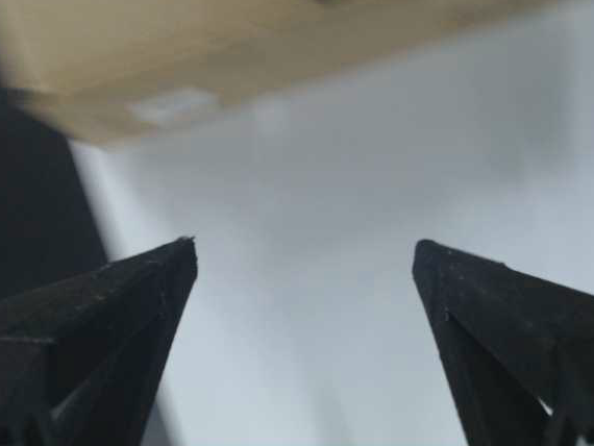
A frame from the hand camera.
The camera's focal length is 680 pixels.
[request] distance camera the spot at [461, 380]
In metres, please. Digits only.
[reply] 0.134
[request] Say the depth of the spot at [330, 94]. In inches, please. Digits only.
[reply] 10.5
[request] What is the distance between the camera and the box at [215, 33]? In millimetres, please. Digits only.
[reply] 180
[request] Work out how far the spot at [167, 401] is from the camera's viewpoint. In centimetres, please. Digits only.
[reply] 28.8
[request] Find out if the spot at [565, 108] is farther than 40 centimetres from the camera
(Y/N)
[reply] N.
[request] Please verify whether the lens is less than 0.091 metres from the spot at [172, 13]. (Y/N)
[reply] N.
